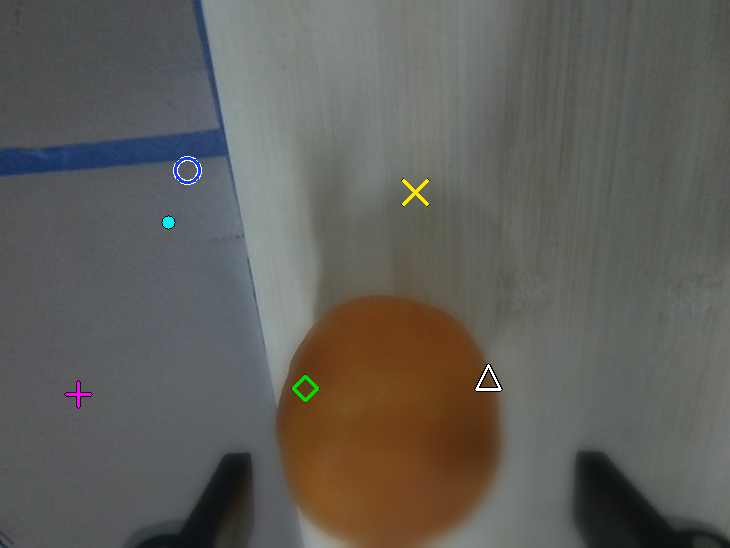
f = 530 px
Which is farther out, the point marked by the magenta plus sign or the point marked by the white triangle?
The point marked by the magenta plus sign.
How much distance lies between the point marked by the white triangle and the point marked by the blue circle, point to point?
About 13.1 cm.
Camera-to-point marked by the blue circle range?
About 19.7 cm.
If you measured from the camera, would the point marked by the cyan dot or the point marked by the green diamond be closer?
The point marked by the green diamond.
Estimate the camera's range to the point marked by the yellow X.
About 18.3 cm.
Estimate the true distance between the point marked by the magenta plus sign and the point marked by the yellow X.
About 19.1 cm.
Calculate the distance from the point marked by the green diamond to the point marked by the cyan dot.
About 9.9 cm.
